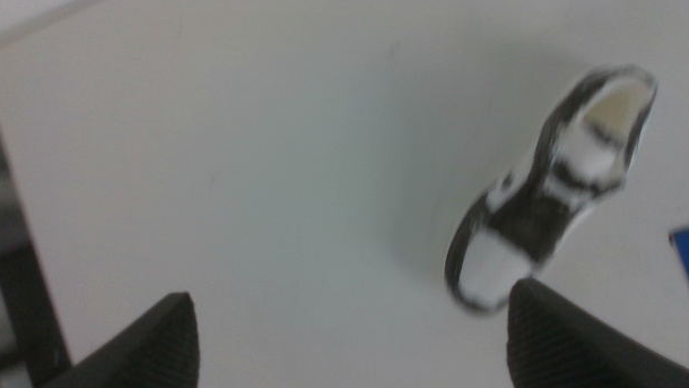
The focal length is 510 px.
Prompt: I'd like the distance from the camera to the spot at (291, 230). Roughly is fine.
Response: Approx. 0.35 m.

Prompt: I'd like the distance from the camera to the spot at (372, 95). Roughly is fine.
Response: Approx. 0.35 m.

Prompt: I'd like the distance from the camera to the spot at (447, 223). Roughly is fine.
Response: Approx. 0.34 m.

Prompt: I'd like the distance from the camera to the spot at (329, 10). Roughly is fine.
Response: Approx. 0.36 m.

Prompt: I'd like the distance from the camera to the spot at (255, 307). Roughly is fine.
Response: Approx. 0.35 m.

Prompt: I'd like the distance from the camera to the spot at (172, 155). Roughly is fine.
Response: Approx. 0.37 m.

